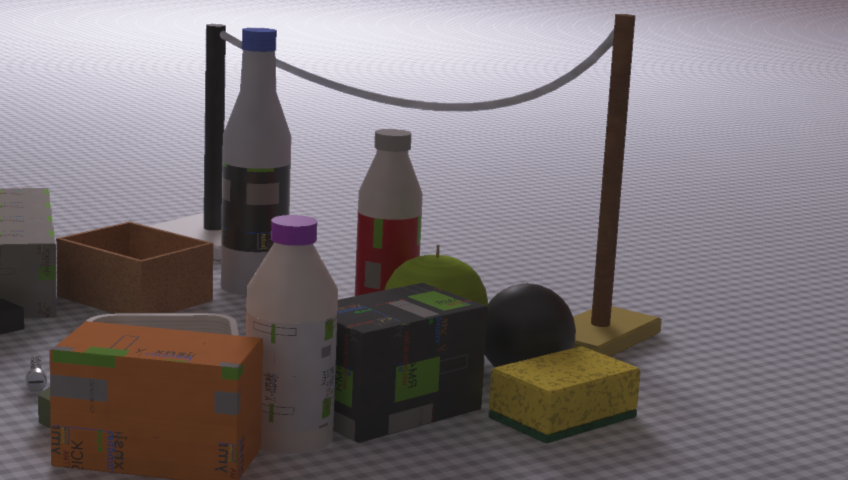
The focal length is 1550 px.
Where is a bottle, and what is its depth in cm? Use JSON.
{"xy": [387, 213], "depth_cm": 124.9}
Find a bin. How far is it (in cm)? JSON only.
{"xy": [133, 277], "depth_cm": 127.3}
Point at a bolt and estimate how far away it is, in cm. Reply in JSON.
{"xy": [36, 375], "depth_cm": 110.8}
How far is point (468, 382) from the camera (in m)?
1.104
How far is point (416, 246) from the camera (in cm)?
127.0
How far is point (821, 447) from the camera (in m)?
1.080
